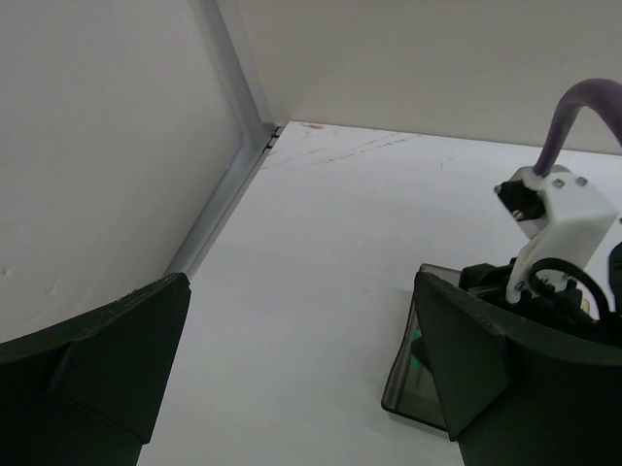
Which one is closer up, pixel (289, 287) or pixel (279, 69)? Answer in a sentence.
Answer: Pixel (289, 287) is nearer.
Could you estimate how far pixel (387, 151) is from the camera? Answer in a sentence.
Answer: Its depth is about 61.7 centimeters.
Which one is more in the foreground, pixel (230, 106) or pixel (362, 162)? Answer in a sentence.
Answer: Pixel (362, 162) is the nearer one.
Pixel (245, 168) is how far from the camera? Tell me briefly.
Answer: 72.1 centimeters, roughly.
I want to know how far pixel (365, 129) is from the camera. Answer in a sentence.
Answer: I'd estimate 65.9 centimeters.
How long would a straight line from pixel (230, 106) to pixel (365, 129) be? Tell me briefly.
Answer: Roughly 27.3 centimeters in a straight line.
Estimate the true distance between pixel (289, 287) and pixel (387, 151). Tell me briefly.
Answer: Estimated: 27.8 centimeters.
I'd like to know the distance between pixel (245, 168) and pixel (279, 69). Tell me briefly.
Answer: approx 18.8 centimeters
